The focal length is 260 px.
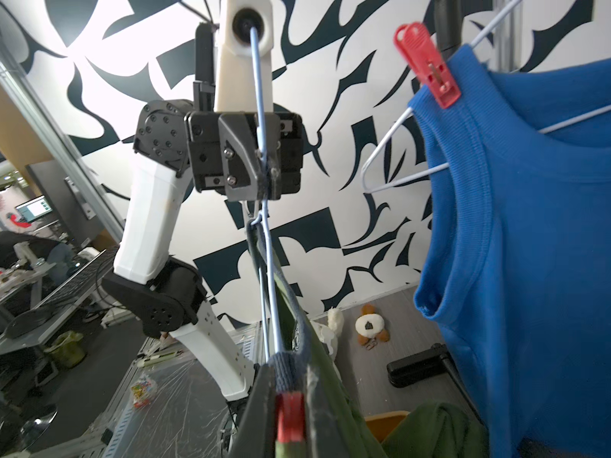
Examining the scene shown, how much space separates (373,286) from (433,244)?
2.061ft

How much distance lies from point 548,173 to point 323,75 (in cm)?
50.4

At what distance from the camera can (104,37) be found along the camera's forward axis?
0.520 m

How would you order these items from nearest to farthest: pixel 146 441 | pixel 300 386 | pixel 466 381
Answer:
pixel 300 386, pixel 466 381, pixel 146 441

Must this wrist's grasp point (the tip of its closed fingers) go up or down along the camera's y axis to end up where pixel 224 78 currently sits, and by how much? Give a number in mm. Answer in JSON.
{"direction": "up", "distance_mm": 156}

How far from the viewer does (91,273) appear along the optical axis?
75.1 centimetres

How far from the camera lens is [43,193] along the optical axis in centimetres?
56.7

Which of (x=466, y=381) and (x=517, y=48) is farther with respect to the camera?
(x=517, y=48)

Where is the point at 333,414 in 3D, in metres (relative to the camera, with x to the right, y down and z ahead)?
(0.007, 0.044, 0.066)

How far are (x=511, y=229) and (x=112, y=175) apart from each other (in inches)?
31.11

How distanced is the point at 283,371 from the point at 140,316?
0.403 m

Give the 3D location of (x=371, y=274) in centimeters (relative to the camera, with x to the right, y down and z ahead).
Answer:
(20.9, 13.8, 82.7)

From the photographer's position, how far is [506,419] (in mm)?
276

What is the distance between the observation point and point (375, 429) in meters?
0.452

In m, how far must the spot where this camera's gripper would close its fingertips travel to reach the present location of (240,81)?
0.192

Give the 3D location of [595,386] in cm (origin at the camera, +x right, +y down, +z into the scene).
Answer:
(30.2, 15.3, 27.5)

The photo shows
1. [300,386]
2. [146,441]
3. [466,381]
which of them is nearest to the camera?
[300,386]

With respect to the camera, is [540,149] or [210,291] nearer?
[540,149]

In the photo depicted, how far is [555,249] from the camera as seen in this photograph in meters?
0.217

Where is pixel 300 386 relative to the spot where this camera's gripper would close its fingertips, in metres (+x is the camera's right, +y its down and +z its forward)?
(0.000, -0.005, -0.014)

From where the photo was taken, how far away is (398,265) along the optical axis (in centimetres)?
81.8

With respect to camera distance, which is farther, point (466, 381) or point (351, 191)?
point (351, 191)

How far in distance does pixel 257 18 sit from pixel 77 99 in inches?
24.89

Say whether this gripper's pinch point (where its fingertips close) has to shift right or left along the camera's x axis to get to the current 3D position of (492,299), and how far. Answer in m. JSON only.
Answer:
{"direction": "right", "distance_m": 0.171}

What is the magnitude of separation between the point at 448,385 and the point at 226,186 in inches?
22.52

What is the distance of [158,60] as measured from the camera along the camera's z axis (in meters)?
0.544

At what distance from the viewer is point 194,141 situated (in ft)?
0.646
